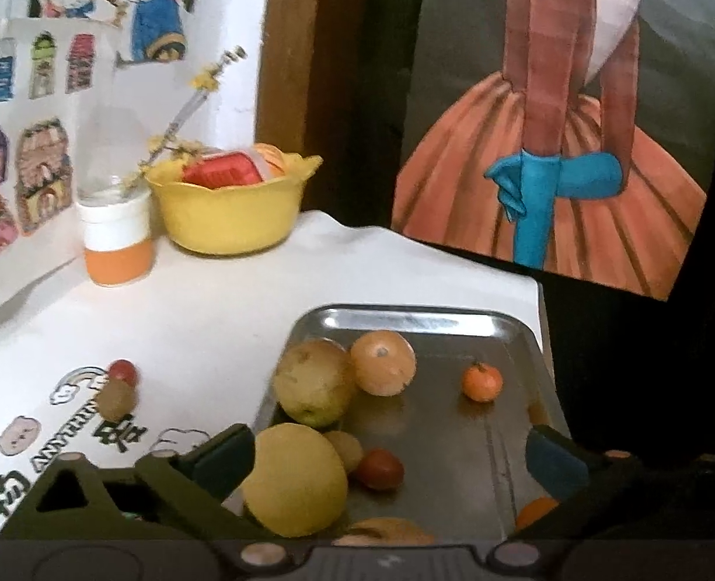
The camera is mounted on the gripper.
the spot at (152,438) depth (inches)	9.8
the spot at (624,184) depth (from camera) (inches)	25.9
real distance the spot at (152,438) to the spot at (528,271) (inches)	28.5
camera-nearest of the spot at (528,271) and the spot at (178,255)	spot at (178,255)
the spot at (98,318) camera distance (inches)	14.1
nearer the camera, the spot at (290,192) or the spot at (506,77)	spot at (290,192)
